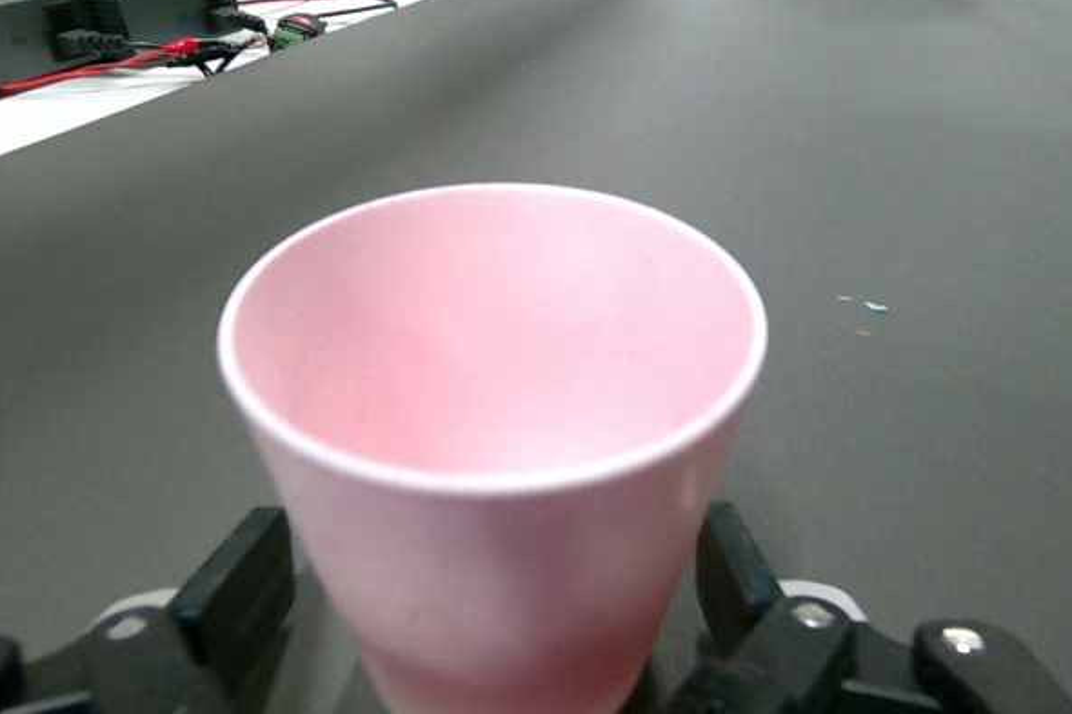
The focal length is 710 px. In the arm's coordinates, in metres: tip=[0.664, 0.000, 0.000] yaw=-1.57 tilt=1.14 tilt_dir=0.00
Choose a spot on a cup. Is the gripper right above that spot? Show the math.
Cup: pixel (500, 442)
Spot straight below the gripper: (497, 552)
Error right in the image ≈ 0.002 m
Error up in the image ≈ 0.009 m
Image right, in the arm's axes = (cos(yaw), sin(yaw)) = (cos(-1.57), sin(-1.57)) = (0.001, -1.000)
Image up, in the arm's axes = (-sin(yaw), cos(yaw)) = (1.000, 0.001)
Move = error right · image right + error up · image up = 0.002 · (0.001, -1.000) + 0.009 · (1.000, 0.001) = (0.009, -0.002) m
Target = tip + move = (0.664, 0.000) + (0.009, -0.002) = (0.673, -0.002) m
Distance to move = √(0.009² + (-0.002)²) = 0.009 m
Lined up (within 0.02 m)? 0.009 < 0.02, so yes
